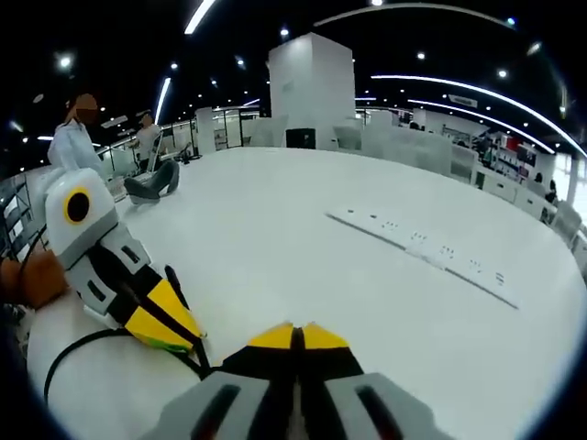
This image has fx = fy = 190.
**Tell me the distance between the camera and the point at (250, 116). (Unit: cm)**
496.2 cm.

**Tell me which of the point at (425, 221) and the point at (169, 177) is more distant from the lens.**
The point at (169, 177).

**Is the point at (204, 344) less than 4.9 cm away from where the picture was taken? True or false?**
False.

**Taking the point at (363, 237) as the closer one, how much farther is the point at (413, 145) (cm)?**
45.0 cm.

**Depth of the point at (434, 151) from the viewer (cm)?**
61.9 cm.

